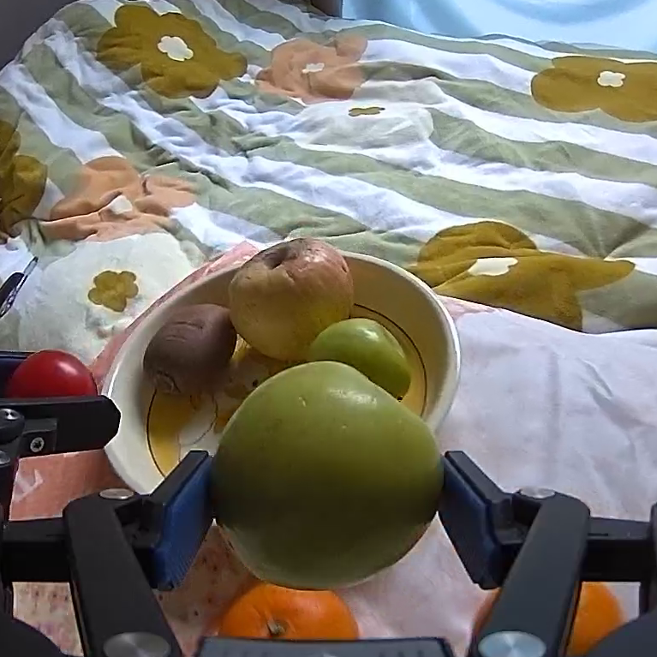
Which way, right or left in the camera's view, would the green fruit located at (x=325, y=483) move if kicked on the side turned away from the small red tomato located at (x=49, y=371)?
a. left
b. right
a
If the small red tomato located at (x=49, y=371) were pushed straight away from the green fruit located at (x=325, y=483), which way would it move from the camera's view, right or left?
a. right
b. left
b
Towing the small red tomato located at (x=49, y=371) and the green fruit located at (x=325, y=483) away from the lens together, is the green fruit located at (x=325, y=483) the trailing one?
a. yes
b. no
a
